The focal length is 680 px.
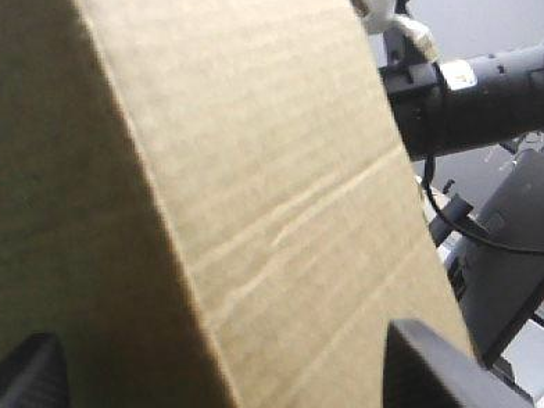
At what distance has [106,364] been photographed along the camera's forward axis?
121mm

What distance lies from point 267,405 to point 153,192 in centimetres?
4.4

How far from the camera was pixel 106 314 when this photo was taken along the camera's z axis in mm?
118

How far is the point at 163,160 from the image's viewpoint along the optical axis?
0.375 ft

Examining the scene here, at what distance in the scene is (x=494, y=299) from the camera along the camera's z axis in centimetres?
116.8

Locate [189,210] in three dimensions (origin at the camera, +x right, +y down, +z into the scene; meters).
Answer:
(-0.014, 0.001, 0.117)

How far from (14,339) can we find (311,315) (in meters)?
0.06

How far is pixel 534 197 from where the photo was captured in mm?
1196

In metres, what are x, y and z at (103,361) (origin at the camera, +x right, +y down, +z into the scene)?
(-0.030, 0.028, 0.122)

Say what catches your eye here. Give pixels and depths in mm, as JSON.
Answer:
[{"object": "box", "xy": [126, 175], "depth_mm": 109}]

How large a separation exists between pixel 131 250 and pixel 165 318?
1.3 centimetres

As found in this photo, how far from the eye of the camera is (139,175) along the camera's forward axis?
0.359ft

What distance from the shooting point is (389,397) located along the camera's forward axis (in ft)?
0.39

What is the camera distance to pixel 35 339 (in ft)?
0.36

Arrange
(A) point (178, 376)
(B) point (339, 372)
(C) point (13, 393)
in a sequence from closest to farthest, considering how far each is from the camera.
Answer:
(C) point (13, 393), (A) point (178, 376), (B) point (339, 372)

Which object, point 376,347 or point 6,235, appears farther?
point 376,347

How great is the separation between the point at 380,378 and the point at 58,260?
0.09 metres

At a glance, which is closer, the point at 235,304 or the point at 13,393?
the point at 13,393
